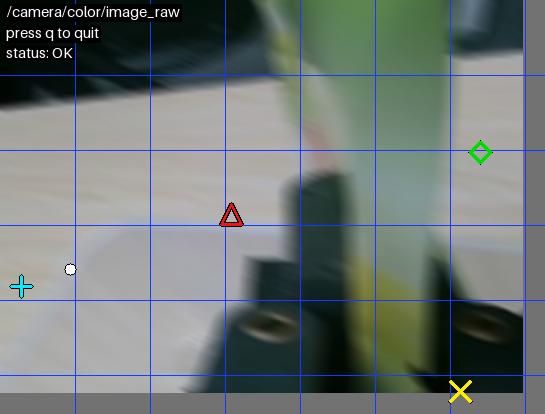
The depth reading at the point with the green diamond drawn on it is 35.5 cm.
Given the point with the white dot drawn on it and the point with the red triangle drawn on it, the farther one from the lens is the point with the red triangle drawn on it.
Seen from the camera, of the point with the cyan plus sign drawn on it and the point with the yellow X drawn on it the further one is the point with the cyan plus sign drawn on it.
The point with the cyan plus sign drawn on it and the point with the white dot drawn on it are 18.6 cm apart.
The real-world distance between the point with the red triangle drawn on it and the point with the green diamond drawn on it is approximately 15.9 cm.
